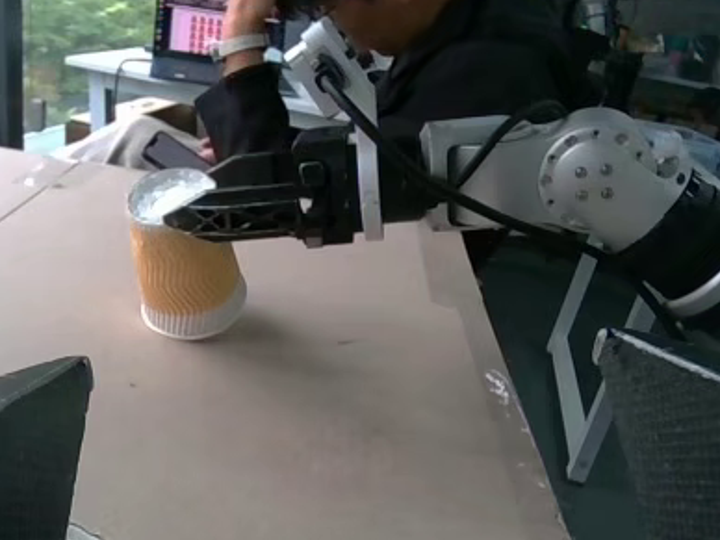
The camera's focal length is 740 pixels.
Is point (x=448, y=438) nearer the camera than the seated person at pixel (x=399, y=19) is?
Yes
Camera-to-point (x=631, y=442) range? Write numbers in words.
Ninety-three millimetres
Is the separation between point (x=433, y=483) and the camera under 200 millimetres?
No
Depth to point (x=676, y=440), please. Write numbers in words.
Eighty-three millimetres
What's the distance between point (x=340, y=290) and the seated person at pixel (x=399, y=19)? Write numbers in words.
Four hundred forty-seven millimetres
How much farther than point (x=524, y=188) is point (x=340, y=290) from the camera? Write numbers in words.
One hundred seventy-two millimetres
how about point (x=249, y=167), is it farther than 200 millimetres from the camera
Yes
